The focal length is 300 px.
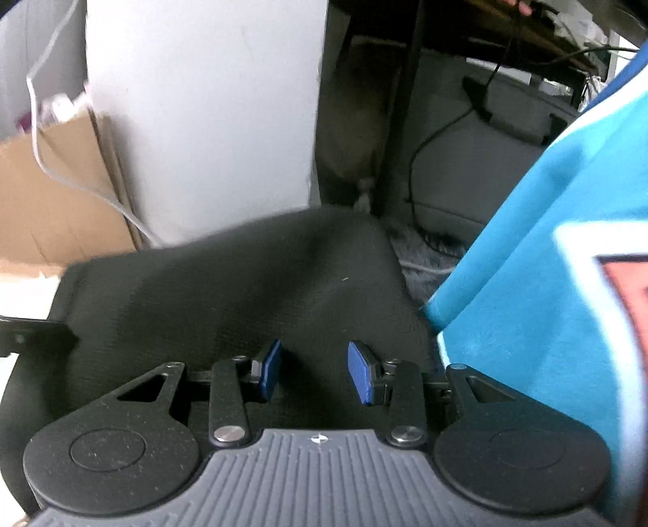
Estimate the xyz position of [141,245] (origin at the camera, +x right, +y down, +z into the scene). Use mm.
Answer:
(-232, -38, 339)

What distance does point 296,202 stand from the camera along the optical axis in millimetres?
329

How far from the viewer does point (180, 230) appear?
0.328 metres

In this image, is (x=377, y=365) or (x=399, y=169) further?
(x=399, y=169)

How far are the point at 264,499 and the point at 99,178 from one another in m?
0.360

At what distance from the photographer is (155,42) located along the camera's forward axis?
0.624ft

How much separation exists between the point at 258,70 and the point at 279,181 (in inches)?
4.81

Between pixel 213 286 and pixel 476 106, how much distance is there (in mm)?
452

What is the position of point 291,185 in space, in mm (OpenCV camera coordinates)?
(-31, -97, 316)

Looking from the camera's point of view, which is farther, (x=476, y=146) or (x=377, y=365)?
(x=476, y=146)

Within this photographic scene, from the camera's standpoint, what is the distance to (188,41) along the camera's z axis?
198 millimetres

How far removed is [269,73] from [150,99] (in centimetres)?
12.5

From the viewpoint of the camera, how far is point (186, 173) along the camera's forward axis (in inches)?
11.33

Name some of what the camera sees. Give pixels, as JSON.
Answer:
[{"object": "teal jersey", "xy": [538, 264]}]

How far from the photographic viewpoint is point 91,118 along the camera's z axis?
8.32 inches

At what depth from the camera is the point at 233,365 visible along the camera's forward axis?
8.8 centimetres

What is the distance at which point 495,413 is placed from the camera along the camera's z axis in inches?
2.23

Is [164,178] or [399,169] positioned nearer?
[164,178]
